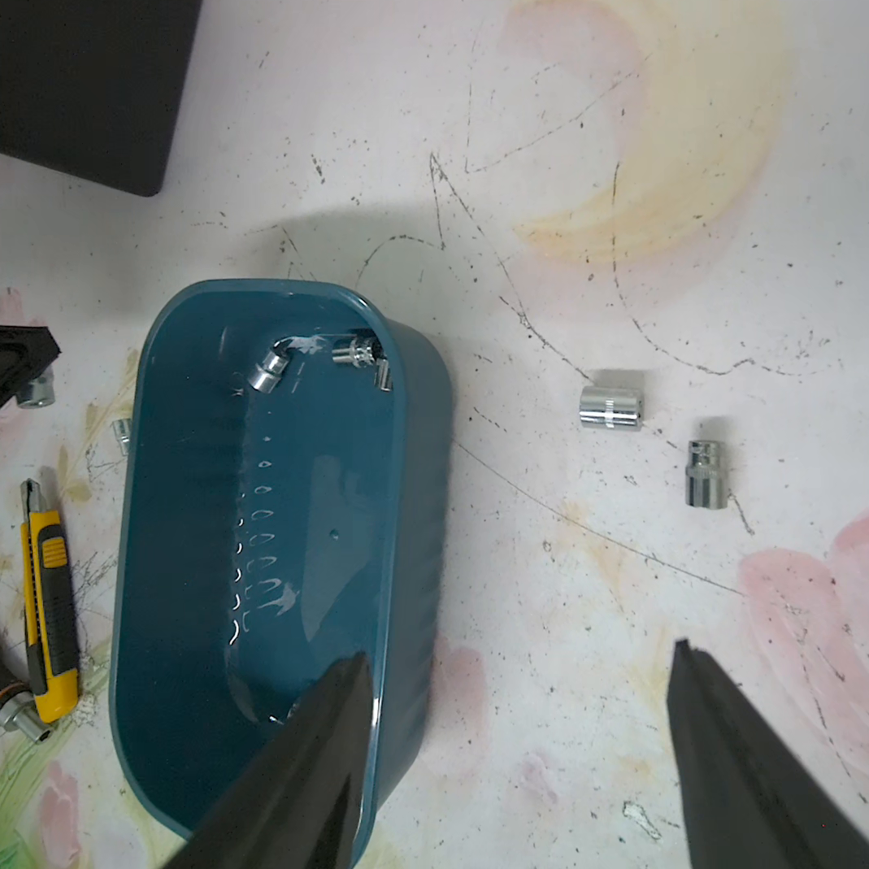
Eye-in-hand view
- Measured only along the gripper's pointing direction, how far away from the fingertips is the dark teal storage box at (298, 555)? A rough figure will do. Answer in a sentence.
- The fingertips would come level with the dark teal storage box at (298, 555) after a forward move of 18 centimetres.
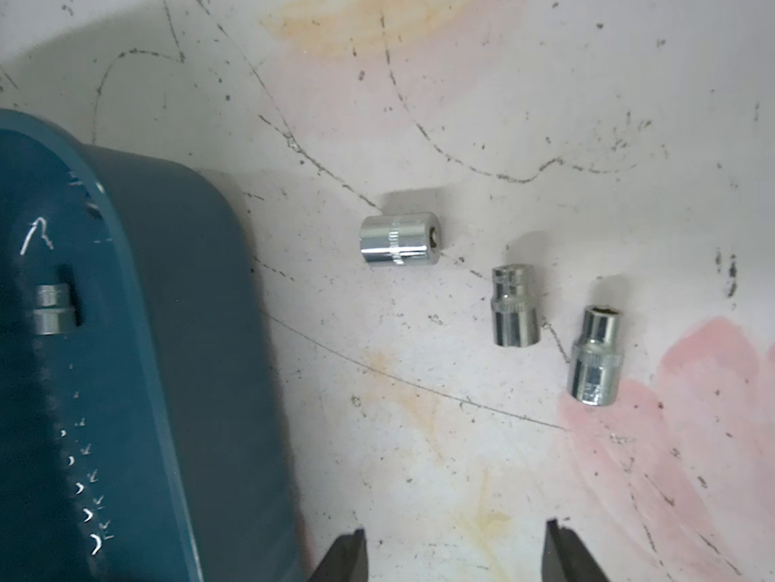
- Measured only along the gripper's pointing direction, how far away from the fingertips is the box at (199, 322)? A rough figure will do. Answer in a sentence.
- The fingertips would come level with the box at (199, 322) after a forward move of 7 centimetres.
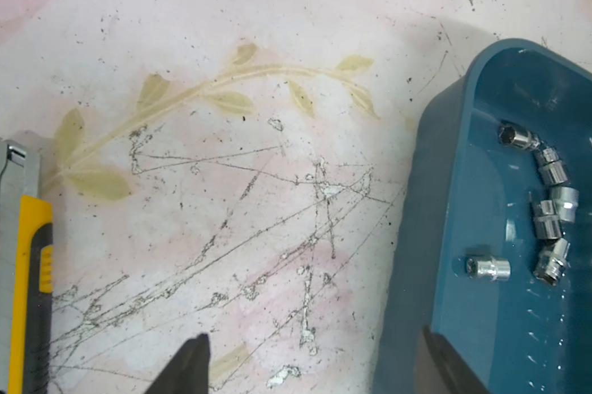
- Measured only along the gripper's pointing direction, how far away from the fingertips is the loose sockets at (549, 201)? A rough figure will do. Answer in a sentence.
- The fingertips would come level with the loose sockets at (549, 201) after a forward move of 17 centimetres.
